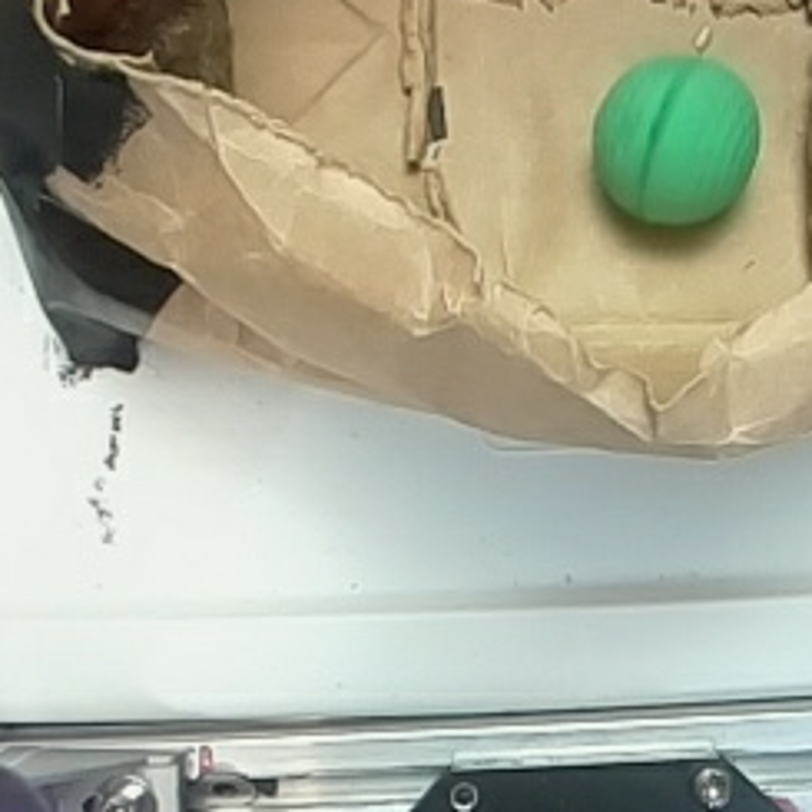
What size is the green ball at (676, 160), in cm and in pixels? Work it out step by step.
True size ~ 4.0 cm
Opposite edges: (676, 58), (676, 227)
Size in pixels = 227 - 58 = 169 px
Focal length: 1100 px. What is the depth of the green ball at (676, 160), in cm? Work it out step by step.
Distance from the camera = focal length * true size / size in pixels = 1100 * 4.0 / 169 = 26.0 cm
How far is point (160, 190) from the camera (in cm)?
17.3
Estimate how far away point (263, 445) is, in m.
0.286
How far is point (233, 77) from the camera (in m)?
0.287
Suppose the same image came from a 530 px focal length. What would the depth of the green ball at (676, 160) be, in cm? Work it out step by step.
Distance from the camera = focal length * true size / size in pixels = 530 * 4.0 / 169 = 12.5 cm
